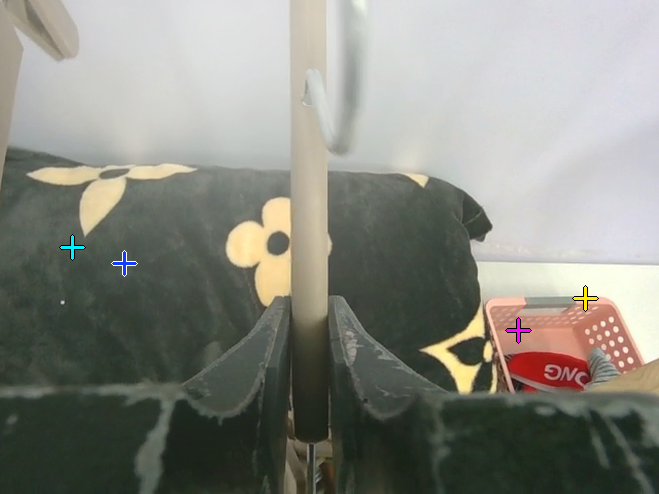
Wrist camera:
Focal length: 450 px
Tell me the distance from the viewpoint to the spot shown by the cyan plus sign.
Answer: 38.7 centimetres
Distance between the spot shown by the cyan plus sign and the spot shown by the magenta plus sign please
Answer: 60.2 centimetres
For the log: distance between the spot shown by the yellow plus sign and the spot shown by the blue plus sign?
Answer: 59.8 centimetres
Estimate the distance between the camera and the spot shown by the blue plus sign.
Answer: 38.8 centimetres
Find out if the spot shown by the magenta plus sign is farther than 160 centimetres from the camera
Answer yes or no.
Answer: no
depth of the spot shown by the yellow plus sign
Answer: 63.4 centimetres
